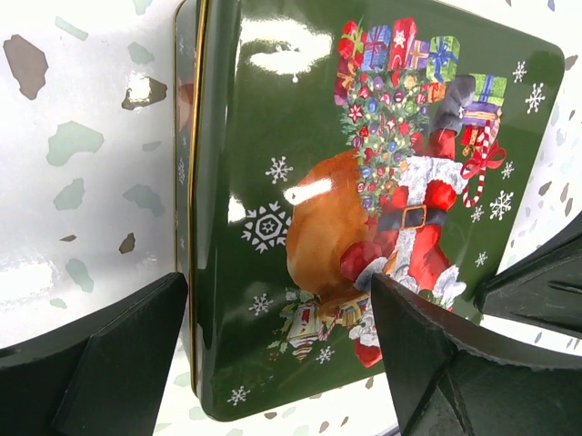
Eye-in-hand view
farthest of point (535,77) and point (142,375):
point (535,77)
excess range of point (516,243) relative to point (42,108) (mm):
202
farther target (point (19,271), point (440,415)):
point (19,271)
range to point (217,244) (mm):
115
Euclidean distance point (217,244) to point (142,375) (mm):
45
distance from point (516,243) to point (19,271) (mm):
375
